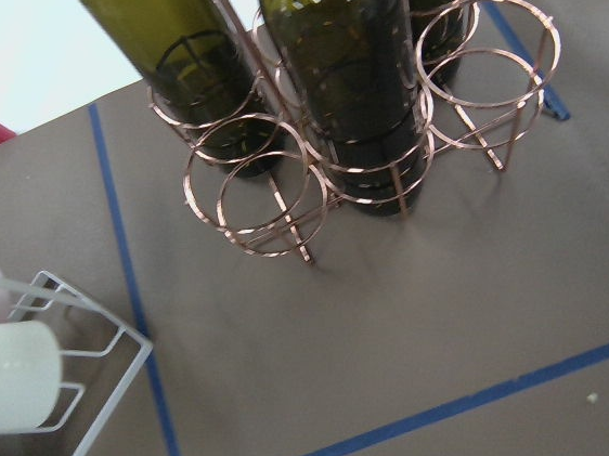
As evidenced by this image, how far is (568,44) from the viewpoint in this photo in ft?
1.40

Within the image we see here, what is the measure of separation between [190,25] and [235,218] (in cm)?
18.2

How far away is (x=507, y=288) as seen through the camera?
1.244 feet

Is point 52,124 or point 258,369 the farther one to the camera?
point 52,124

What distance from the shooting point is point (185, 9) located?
11.85 inches

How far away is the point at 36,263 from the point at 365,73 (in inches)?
14.91

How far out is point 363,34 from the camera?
0.809 feet

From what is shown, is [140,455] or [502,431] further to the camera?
[140,455]

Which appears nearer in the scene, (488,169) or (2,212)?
(488,169)

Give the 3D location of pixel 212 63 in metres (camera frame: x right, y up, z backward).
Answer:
(-0.061, 0.111, -0.339)

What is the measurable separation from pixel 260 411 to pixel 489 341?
0.596 ft

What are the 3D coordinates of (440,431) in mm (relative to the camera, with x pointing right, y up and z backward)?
(97, -146, -360)

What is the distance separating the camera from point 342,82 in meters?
0.27

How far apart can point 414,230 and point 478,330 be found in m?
0.09

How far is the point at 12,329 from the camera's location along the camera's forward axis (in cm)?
34.0

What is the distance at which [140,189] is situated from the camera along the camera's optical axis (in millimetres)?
482

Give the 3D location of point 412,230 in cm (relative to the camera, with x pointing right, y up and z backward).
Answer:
(8.8, -0.2, -41.0)

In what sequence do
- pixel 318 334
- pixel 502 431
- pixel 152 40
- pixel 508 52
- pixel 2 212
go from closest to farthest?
pixel 152 40
pixel 502 431
pixel 318 334
pixel 508 52
pixel 2 212

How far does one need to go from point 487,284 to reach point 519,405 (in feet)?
0.29

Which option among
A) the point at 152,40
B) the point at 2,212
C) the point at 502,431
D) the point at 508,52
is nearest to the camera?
the point at 152,40

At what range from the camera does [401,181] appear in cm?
36.0

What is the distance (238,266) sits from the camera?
0.43 meters

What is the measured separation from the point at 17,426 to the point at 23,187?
0.882 ft
